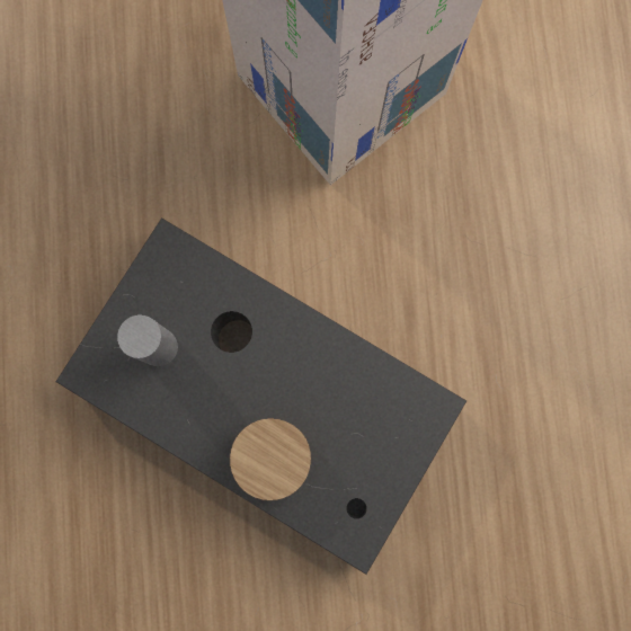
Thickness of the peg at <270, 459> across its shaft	4 cm
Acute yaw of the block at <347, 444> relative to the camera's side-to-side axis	31°
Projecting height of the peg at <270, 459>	2 cm
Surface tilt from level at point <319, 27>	90°
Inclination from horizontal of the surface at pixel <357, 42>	90°
